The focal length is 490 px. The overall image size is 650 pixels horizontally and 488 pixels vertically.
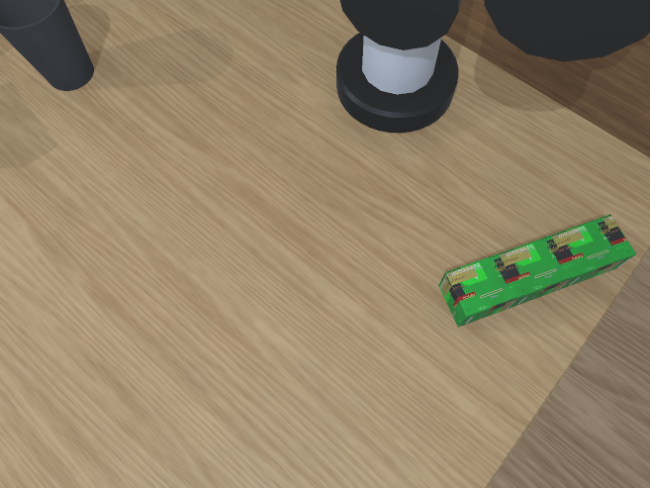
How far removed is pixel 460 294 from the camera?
0.462 meters

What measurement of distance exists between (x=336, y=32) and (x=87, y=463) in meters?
0.569

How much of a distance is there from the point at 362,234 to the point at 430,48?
20.6cm

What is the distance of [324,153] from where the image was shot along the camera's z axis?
58.0 cm

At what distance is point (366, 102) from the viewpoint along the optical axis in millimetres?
565

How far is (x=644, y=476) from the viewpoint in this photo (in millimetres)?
1027

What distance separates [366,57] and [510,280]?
0.288 m

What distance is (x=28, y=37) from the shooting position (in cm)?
54.3

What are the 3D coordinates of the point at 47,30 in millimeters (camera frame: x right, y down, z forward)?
(-294, -227, 546)

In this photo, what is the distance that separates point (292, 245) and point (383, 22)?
0.235 meters

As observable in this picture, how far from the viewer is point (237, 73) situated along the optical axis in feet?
2.080

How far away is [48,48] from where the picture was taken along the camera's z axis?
0.563 metres

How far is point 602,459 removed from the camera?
1044 millimetres

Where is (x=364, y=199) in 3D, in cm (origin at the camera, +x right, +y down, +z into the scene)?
(4.5, -5.0, 55.3)

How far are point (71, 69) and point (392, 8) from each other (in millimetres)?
390

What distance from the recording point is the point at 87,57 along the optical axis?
621 mm

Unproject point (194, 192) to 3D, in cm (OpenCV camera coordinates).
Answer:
(-14.6, -5.7, 56.3)
